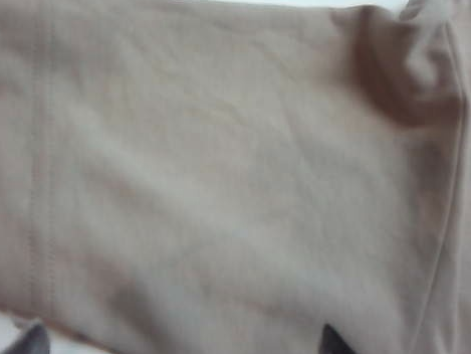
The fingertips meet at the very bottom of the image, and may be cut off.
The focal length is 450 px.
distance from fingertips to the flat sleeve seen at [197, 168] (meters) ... 0.100
